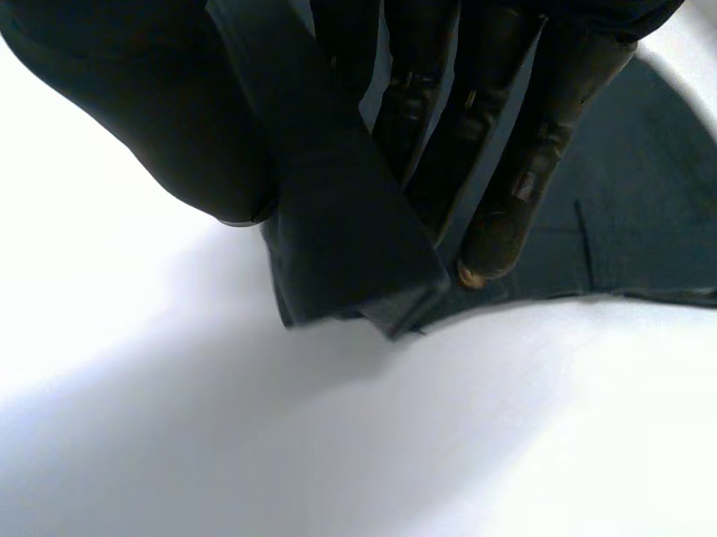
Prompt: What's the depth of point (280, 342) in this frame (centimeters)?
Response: 18.0 cm.

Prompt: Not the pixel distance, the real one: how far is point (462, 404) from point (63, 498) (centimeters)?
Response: 15.2 cm.

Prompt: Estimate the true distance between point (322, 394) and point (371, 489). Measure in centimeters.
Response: 4.0 cm.

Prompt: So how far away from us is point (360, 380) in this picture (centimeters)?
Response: 18.5 cm.

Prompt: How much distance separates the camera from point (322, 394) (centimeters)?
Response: 17.6 cm.

